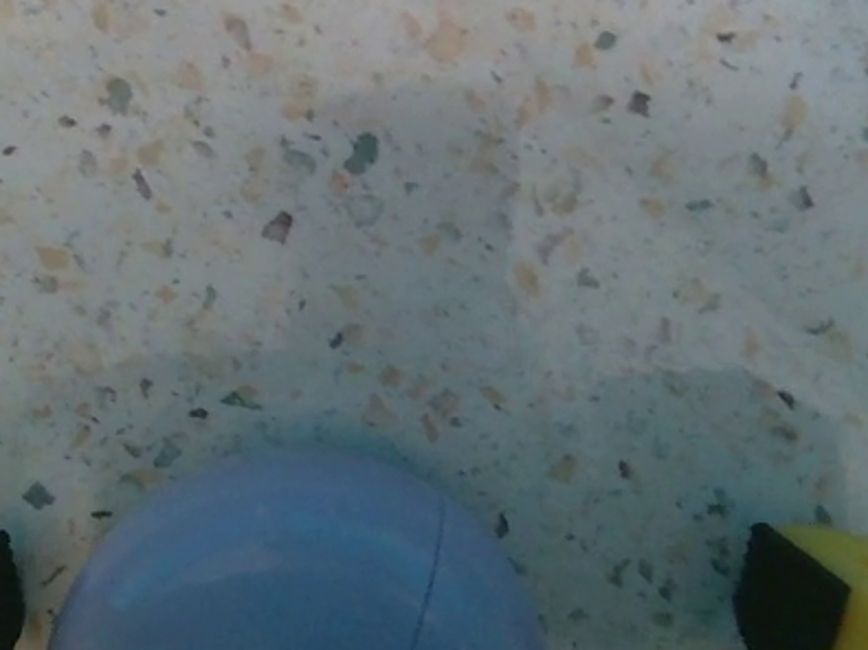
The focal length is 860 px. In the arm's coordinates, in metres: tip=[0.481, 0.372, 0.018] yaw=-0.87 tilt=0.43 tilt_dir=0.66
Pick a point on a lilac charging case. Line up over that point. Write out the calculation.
Lilac charging case: pixel (297, 637)
Spot straight below the gripper: (378, 569)
Offset right in the picture ≈ -0.008 m
Offset up in the picture ≈ 0.001 m
Picture right, in the arm's axes = (cos(yaw), sin(yaw)) = (cos(-0.87), sin(-0.87)) = (0.645, -0.764)
Picture up, in the arm's axes = (-sin(yaw), cos(yaw)) = (0.764, 0.645)
Move = offset right · picture right + offset up · picture up = -0.008 · (0.645, -0.764) + 0.001 · (0.764, 0.645) = (-0.004, 0.007) m
Goal = tip + move = (0.481, 0.372) + (-0.004, 0.007) = (0.477, 0.379) m
Distance to move = √((-0.004)² + 0.007²) = 0.008 m
Lined up before moving (within 0.02 m)? 0.008 < 0.02, so yes
